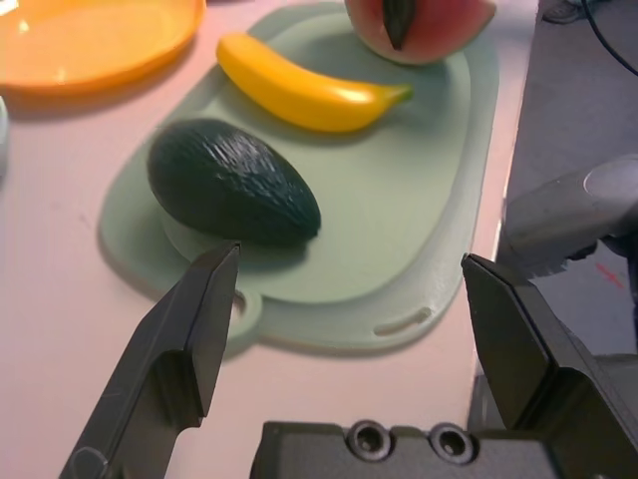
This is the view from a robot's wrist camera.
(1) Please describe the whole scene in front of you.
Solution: A pale pinkish table holds light green boards with a dark green avocado, a yellow banana and a reddish, rounded object on them. An orange plate sits at the upper left, and dark gripper fingers reach in from the bottom. To the right, past the table's edge, there is a grey floor with a grey piece of equipment and a dark cable.
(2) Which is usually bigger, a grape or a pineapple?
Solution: A pineapple.
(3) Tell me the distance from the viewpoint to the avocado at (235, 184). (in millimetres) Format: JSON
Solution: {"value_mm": 178}
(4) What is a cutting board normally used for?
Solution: It gives you a surface for chopping food on.
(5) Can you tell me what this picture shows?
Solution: It shows a dark green avocado, a yellow banana and part of a reddish fruit-like object on light green cutting boards, seen from between gripper fingers.
